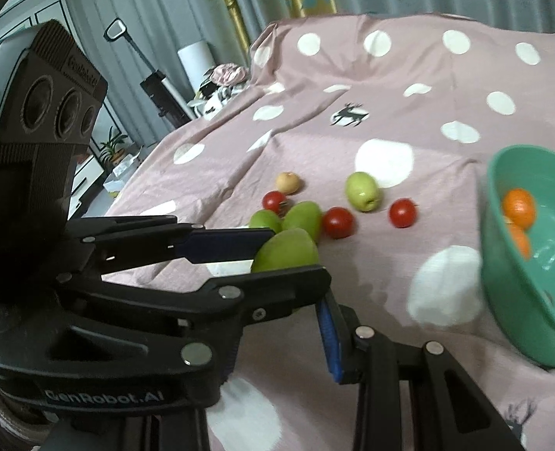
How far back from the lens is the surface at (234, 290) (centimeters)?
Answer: The surface at (234, 290) sits about 7.1 centimeters away.
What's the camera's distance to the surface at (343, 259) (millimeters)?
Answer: Approximately 197 millimeters.
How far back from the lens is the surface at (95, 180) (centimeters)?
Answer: The surface at (95, 180) sits about 161.7 centimeters away.
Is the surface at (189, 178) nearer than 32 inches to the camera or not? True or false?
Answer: true
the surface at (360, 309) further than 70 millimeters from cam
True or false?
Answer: true
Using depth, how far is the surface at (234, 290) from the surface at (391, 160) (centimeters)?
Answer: I get 24.6 centimeters.
